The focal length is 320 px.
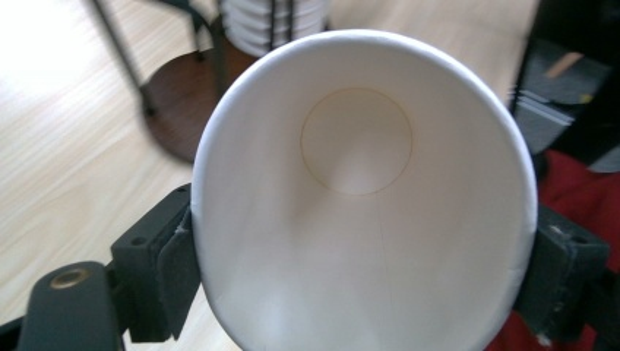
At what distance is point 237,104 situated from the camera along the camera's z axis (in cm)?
7.0

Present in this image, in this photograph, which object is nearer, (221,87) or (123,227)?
(221,87)

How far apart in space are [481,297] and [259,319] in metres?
0.057

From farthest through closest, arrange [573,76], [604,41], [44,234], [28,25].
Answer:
1. [573,76]
2. [604,41]
3. [28,25]
4. [44,234]

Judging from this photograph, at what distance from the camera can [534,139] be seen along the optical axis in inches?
45.27

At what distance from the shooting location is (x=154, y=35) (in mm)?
279

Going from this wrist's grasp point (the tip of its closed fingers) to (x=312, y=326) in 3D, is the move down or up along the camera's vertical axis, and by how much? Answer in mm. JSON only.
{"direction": "down", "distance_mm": 36}

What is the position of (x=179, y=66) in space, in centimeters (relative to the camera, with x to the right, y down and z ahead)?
(-10.4, -8.7, 25.3)

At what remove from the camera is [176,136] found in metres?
0.225

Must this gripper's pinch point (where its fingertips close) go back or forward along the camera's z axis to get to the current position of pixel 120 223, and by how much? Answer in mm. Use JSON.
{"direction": "forward", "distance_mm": 92}

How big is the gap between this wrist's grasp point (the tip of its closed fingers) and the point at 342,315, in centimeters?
4.0

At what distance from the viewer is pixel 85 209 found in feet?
0.671

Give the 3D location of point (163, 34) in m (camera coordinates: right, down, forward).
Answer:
(-0.130, -0.126, 0.281)

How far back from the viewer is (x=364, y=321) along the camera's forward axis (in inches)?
3.60

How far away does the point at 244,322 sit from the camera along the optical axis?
8.1 centimetres

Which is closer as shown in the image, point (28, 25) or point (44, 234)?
point (44, 234)

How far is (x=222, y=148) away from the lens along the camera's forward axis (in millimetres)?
75

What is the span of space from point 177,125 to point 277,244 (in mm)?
162

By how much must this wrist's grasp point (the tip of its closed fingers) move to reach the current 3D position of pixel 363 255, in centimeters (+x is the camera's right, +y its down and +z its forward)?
(0.9, 2.2, 0.1)

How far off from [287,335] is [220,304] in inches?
0.83

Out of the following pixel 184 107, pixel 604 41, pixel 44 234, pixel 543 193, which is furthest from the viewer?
pixel 604 41

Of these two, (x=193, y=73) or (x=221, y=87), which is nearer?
(x=221, y=87)

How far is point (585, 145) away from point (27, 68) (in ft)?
2.090

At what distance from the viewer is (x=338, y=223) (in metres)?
0.134

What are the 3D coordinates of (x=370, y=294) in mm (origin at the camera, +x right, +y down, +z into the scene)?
(19, 37, 98)

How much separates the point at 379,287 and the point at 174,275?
0.061 meters
